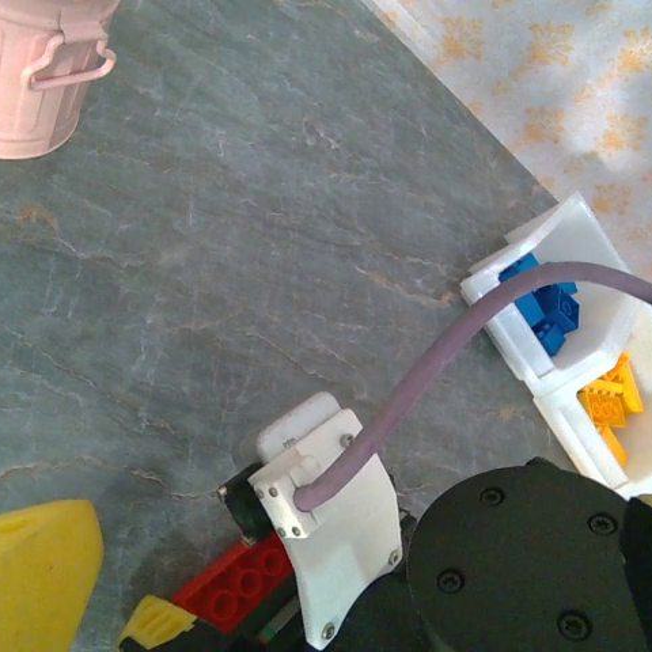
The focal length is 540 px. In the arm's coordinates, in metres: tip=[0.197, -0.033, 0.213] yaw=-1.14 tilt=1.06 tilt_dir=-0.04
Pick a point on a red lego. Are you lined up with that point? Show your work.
Red lego: at (243, 576)
Spot straight below the gripper: (80, 556)
Gap right in the picture ≈ 0.073 m
Gap up in the picture ≈ -0.008 m
Picture right, in the arm's axes = (cos(yaw), sin(yaw)) = (cos(-1.14), sin(-1.14)) = (0.418, -0.909)
Picture up, in the arm's axes = (-sin(yaw), cos(yaw)) = (0.909, 0.418)
Move = gap right × picture right + gap up × picture up = 0.073 × (0.418, -0.909) + (-0.008) × (0.909, 0.418) = (0.023, -0.070) m
Goal = tip + move = (0.197, -0.033) + (0.023, -0.070) = (0.220, -0.103) m
Length of the move = √(0.023² + (-0.070)²) = 0.074 m
Lined up (within 0.02 m)? 0.074 ≥ 0.02, so no
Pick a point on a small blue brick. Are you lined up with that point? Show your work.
Small blue brick: at (549, 333)
Spot straight below the gripper: (80, 556)
Gap right in the picture ≈ 0.356 m
Gap up in the picture ≈ 0.195 m
Picture right, in the arm's axes = (cos(yaw), sin(yaw)) = (cos(-1.14), sin(-1.14)) = (0.418, -0.909)
Picture up, in the arm's axes = (-sin(yaw), cos(yaw)) = (0.909, 0.418)
Move = gap right × picture right + gap up × picture up = 0.356 × (0.418, -0.909) + 0.195 × (0.909, 0.418) = (0.326, -0.242) m
Goal = tip + move = (0.197, -0.033) + (0.326, -0.242) = (0.523, -0.275) m
Length of the move = √(0.326² + (-0.242)²) = 0.406 m
Lined up (within 0.02 m)? 0.406 ≥ 0.02, so no
